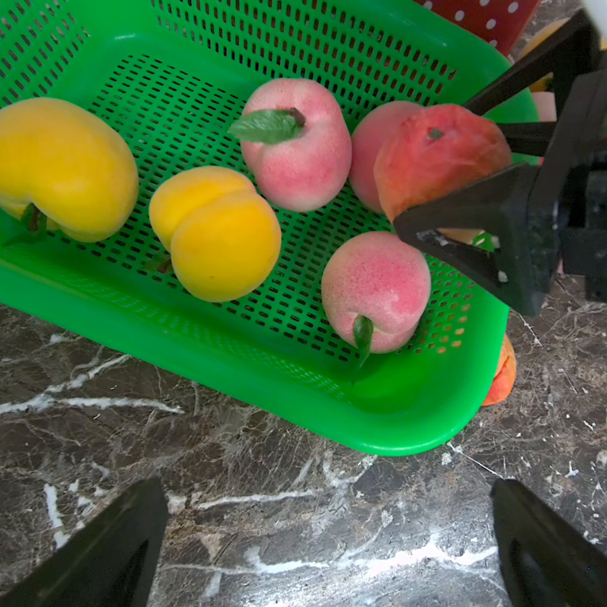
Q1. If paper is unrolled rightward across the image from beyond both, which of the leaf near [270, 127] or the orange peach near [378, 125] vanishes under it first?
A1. the leaf

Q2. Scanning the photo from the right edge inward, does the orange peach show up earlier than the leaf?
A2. yes

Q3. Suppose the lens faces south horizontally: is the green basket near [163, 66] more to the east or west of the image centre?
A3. east

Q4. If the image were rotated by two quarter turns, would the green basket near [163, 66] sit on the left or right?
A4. right

